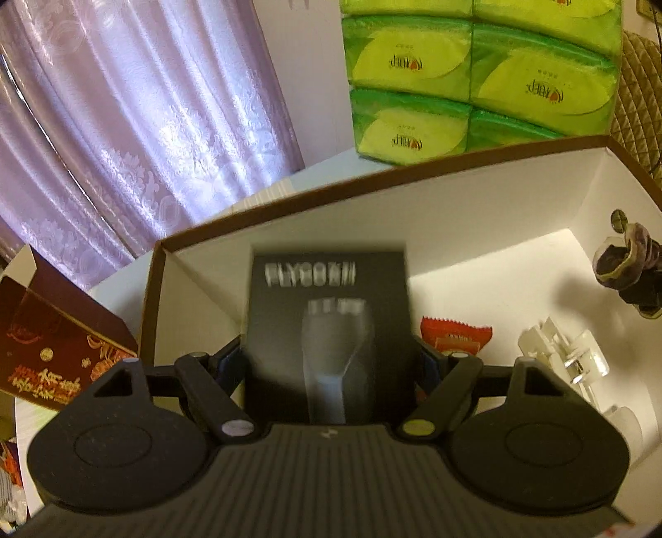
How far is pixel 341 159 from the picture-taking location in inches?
13.40

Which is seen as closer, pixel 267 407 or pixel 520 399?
pixel 520 399

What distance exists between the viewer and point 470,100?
219mm

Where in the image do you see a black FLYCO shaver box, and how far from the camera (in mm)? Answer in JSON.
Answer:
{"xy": [331, 323], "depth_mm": 115}

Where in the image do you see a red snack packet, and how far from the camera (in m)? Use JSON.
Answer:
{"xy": [455, 335], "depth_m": 0.184}

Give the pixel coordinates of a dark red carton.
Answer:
(53, 347)

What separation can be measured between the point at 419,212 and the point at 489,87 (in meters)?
0.143

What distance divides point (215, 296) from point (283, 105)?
3.168ft

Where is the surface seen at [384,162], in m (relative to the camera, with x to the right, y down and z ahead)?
(0.060, -0.115, 0.325)

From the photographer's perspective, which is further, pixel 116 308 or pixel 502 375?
pixel 116 308

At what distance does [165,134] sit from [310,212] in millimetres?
992

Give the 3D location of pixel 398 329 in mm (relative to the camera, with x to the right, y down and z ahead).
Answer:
(26, 25, 117)

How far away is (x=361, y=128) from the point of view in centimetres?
30.3

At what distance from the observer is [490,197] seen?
0.586 ft

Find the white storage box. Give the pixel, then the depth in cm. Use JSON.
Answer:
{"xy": [455, 207], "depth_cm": 18.0}

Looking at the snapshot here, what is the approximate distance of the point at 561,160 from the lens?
15.8cm

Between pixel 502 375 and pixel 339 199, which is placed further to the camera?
pixel 339 199

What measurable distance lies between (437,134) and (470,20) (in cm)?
11.6

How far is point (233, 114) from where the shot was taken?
927 mm

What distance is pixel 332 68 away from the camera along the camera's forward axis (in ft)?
1.900

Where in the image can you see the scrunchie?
(620, 265)

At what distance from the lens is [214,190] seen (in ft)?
3.674
